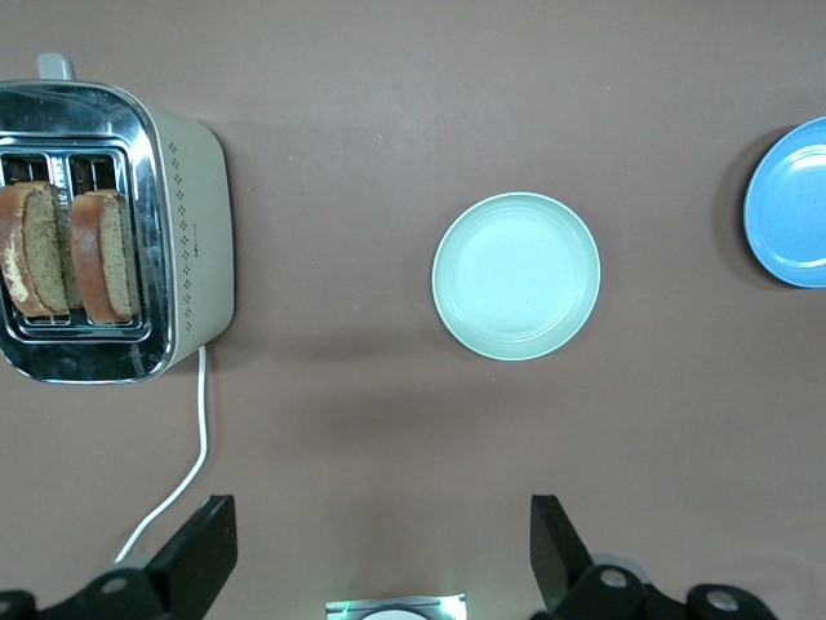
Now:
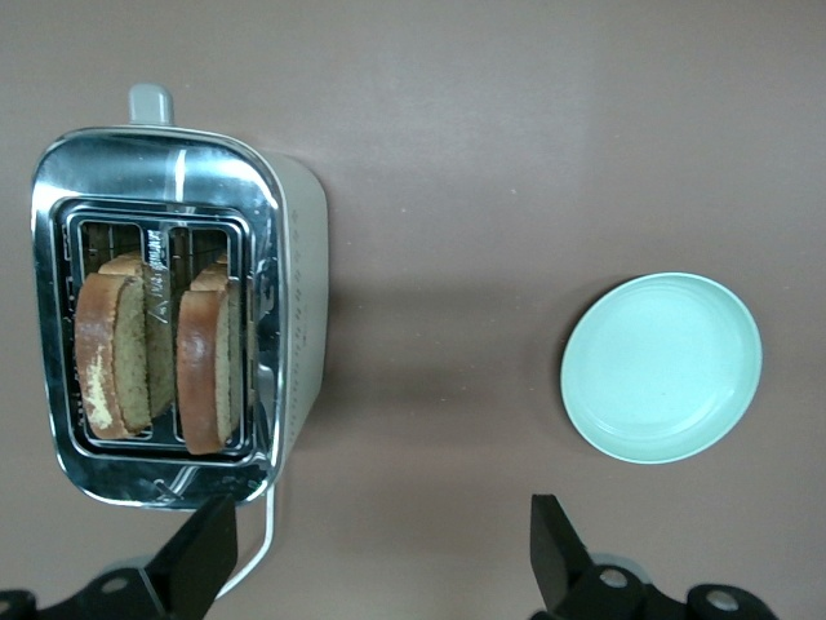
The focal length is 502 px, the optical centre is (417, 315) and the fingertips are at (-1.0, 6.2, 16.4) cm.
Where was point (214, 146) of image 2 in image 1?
[97, 90]
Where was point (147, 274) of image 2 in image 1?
[55, 192]
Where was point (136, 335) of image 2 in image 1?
[47, 236]
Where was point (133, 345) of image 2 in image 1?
[45, 243]
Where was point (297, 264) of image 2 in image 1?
[178, 185]
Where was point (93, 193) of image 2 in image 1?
[7, 130]
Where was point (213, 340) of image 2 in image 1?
[98, 228]
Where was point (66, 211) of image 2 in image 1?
out of view
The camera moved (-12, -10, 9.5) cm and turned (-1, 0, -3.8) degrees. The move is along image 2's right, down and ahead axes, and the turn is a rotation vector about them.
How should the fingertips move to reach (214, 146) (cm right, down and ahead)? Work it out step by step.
Match in image 1: (97, 90)
Lens distortion: small
With the camera's turn undone = (97, 90) rotated by (1, 0, 3.8) degrees = (110, 58)
Disparity in x = 110 - 214 = -104 px
Pixels from centre = 110 - 417 = -307 px
Depth = (focal length * move right - pixels from centre * move ahead) / disparity = (502 * (-12) - (-307) * 9.5) / (-104) = (-6024 - (-2916.5)) / (-104) = -3107.5 / (-104) = 29.9 cm
Right of the camera = (x - centre x) * depth / focal length = (214 - 417) * 29.9 / 502 = -12.1 cm
Down from the camera = (y - centre y) * depth / focal length = (146 - 315) * 29.9 / 502 = -10.1 cm
Offset = (right, down, depth) - fingertips = (-12.1, -10.1, 29.9) - (-1.0, 6.2, 16.4) = (-11.1, -16.3, 13.5) cm
Is that point where the fingertips would close? no
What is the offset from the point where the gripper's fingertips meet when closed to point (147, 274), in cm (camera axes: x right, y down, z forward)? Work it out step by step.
Match in image 1: (55, 192)
Lens distortion: small
With the camera's turn undone = (55, 192) rotated by (1, 0, 3.8) degrees = (63, 159)
Disparity in y = 159 - 274 = -115 px
Pixels from centre = 159 - 315 = -156 px
Depth = (focal length * move down - pixels from centre * move ahead) / disparity = (502 * (-10) - (-156) * 9.5) / (-115) = (-5020 - (-1482)) / (-115) = -3538 / (-115) = 30.8 cm
Right of the camera = (x - centre x) * depth / focal length = (147 - 417) * 30.8 / 502 = -16.6 cm
Down from the camera = (y - centre y) * depth / focal length = (274 - 315) * 30.8 / 502 = -2.5 cm
Offset = (right, down, depth) - fingertips = (-16.6, -2.5, 30.8) - (-1.0, 6.2, 16.4) = (-15.6, -8.7, 14.4) cm
Is that point where the fingertips would close? no
